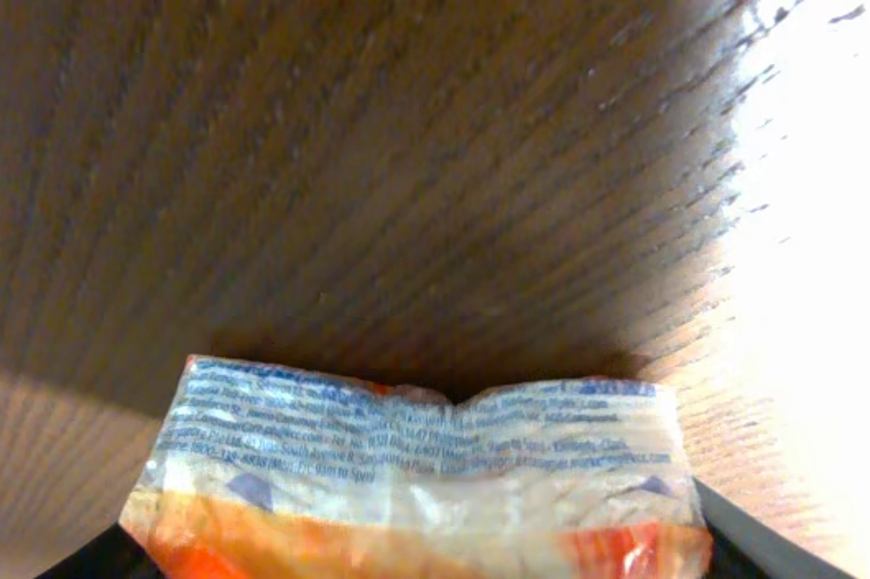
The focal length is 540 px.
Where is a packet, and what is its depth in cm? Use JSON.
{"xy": [329, 484], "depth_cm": 6.5}
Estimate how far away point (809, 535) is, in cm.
12.1
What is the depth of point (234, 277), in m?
0.070
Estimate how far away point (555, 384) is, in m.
0.075
